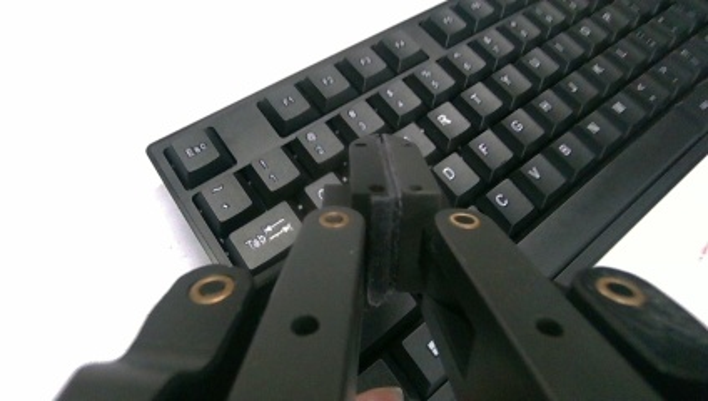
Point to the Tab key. x=266, y=234
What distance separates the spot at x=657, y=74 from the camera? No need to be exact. 164mm.
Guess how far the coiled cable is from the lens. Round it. The camera can't see the coiled cable from here.
